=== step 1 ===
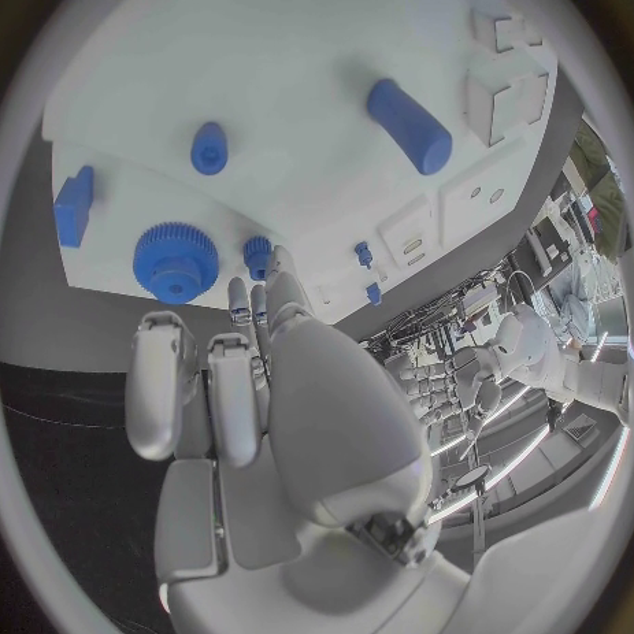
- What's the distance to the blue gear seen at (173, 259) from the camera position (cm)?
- Roughly 9.2 cm.
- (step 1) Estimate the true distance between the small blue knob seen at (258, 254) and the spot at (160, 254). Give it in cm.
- Roughly 6.5 cm.
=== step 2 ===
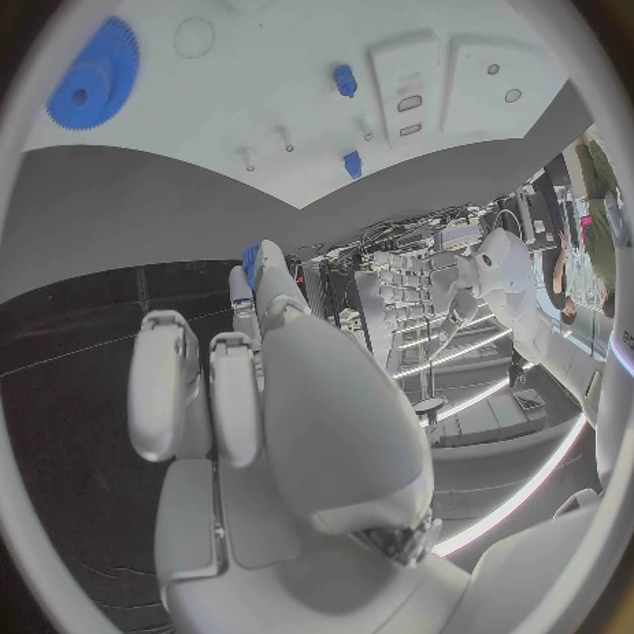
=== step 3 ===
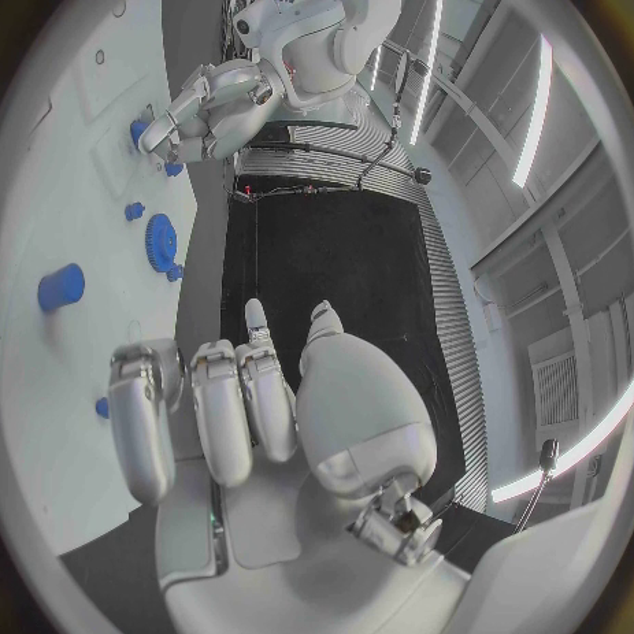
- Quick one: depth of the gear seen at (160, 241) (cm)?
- Roughly 17.0 cm.
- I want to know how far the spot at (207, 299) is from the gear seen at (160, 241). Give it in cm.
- Roughly 24.8 cm.
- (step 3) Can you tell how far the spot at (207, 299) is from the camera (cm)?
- Roughly 40.3 cm.
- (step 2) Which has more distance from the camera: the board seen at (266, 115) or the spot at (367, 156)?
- The spot at (367, 156).
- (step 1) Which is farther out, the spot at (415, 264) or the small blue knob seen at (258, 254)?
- The spot at (415, 264).
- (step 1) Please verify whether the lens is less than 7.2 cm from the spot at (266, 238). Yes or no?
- No.
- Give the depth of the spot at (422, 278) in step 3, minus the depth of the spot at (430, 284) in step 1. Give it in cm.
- 86.3 cm.
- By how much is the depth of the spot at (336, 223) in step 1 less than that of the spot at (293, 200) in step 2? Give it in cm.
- 12.5 cm.
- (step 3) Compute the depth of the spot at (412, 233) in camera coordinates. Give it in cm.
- Roughly 131.1 cm.
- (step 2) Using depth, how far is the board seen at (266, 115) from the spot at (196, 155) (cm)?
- Roughly 6.8 cm.
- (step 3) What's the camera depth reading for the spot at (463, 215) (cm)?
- Roughly 180.7 cm.
